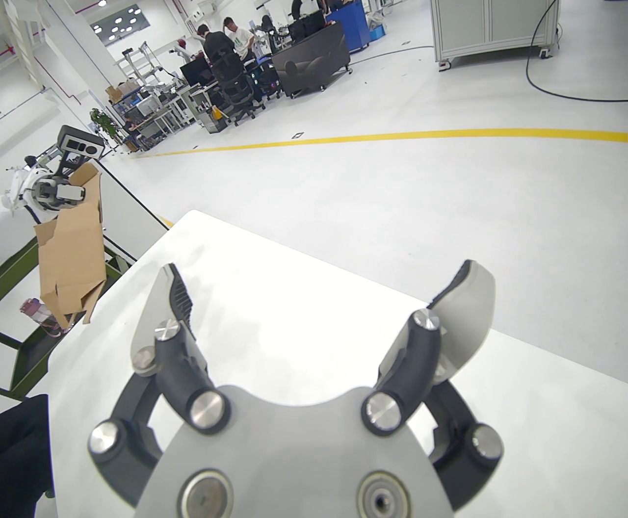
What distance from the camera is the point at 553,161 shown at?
105.1 cm

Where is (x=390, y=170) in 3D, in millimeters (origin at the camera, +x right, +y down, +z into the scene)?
(541, -495, 1493)

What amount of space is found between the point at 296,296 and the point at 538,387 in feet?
1.009

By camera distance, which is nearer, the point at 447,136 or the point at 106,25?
the point at 447,136

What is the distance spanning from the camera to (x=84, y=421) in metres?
0.394

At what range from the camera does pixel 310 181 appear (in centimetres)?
176.3

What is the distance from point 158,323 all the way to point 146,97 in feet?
17.981

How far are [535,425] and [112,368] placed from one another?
2.202 feet

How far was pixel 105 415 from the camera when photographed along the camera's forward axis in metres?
0.385

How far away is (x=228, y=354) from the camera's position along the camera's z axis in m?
0.365

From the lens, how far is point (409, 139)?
1.658 meters

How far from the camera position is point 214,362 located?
0.368m

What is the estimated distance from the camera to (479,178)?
3.865 feet

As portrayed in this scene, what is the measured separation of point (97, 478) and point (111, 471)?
1.615 ft

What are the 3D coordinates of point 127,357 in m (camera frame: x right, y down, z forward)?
(-0.368, 0.227, 0.457)

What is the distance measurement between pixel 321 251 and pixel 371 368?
0.985 metres

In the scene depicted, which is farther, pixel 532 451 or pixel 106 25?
pixel 106 25

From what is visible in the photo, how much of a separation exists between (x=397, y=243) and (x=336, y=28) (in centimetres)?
279.1

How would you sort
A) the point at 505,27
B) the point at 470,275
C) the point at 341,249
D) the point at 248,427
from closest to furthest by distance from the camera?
the point at 248,427, the point at 470,275, the point at 341,249, the point at 505,27

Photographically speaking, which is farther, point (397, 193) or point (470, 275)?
point (397, 193)

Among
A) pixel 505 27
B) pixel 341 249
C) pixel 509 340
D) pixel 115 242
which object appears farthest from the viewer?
pixel 505 27

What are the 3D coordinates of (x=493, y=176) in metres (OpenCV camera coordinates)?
(0.972, -0.365, 1.148)

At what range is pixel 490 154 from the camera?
1253 millimetres
